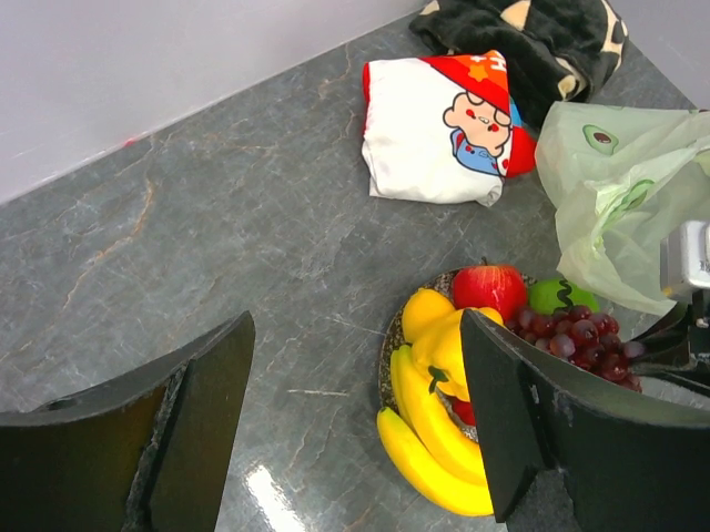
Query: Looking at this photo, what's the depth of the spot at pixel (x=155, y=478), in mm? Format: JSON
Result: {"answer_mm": 79}
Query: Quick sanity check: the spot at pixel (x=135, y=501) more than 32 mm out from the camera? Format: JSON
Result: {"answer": true}
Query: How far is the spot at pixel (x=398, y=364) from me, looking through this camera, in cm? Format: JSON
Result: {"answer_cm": 44.1}
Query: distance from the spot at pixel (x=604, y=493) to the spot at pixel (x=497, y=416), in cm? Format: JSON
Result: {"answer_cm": 4.9}
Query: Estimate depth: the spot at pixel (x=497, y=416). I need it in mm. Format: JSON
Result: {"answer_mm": 112}
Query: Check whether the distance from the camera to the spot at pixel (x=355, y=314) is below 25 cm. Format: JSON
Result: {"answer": false}
